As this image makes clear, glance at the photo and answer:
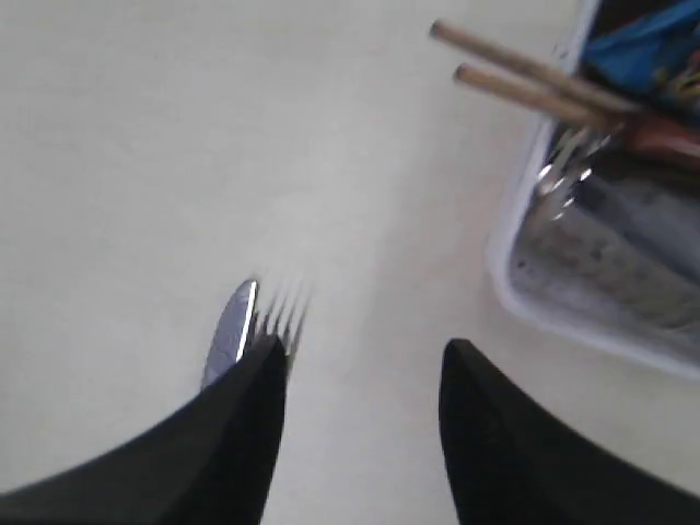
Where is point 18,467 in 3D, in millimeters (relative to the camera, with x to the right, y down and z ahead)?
(-178, 122, 291)

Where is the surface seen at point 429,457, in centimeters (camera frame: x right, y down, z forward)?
(4.1, 11.0, 27.5)

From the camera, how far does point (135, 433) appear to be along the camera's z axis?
0.286 meters

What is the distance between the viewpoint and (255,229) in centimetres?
27.9

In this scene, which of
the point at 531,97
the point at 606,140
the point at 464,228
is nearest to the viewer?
the point at 531,97

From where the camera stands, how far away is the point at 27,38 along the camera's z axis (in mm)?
287

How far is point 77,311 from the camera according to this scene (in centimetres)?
28.7

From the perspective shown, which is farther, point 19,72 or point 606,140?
point 19,72

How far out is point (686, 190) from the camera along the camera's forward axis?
8.07 inches

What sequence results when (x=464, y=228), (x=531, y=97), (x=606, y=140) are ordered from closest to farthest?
1. (x=531, y=97)
2. (x=606, y=140)
3. (x=464, y=228)

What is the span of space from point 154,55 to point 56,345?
0.529 ft

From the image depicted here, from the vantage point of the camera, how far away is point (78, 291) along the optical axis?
28.7cm

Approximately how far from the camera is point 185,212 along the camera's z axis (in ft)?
0.924

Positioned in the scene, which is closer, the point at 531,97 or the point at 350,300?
the point at 531,97

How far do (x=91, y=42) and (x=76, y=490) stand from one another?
27.9cm

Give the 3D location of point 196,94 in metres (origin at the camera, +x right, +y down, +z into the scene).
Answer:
(-0.079, -0.076, 0.280)

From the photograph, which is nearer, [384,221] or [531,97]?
[531,97]

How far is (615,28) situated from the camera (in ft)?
0.657

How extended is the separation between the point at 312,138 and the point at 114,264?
0.123 meters

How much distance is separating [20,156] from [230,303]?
0.448 ft

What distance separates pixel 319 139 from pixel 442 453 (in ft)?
0.561

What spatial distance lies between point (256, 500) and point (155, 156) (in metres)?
0.221

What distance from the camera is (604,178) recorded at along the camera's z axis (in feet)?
0.687
